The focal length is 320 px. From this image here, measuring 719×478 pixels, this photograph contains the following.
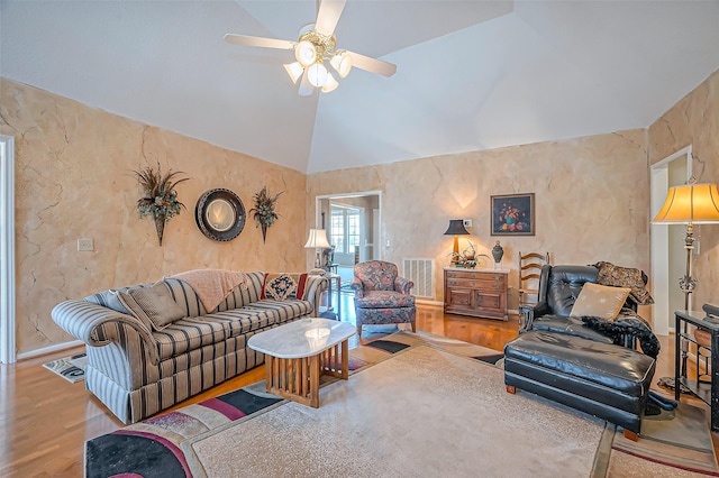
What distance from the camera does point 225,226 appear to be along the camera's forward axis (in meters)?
5.32

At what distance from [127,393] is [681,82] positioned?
5.58 metres

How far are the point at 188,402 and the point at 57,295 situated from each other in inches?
91.3

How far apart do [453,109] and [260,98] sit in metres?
2.83

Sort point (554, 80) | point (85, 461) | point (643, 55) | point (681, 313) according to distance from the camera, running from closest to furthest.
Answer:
point (85, 461), point (681, 313), point (643, 55), point (554, 80)

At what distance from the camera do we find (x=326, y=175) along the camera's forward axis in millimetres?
6945

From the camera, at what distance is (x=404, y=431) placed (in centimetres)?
202

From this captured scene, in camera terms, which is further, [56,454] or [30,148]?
[30,148]

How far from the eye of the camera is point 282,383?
2.51 metres

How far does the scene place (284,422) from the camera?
2.13 meters

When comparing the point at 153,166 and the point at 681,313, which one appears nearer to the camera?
the point at 681,313

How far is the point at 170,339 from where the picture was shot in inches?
95.0

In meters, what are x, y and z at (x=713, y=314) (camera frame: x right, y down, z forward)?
(2.59, 0.55, 2.35)

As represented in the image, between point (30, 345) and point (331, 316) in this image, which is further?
point (331, 316)

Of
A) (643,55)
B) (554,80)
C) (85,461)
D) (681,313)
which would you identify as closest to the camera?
(85,461)

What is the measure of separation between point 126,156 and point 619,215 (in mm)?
6582

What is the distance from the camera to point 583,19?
3.08 metres

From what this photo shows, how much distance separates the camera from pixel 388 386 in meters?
2.62

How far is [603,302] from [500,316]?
1849 mm

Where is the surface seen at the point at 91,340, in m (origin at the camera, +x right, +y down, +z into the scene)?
(-1.63, 0.62, 1.95)

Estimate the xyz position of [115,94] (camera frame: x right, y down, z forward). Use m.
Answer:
(-2.85, -1.68, 3.75)

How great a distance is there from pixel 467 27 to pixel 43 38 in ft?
13.8

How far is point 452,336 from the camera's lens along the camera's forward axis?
4.02 metres
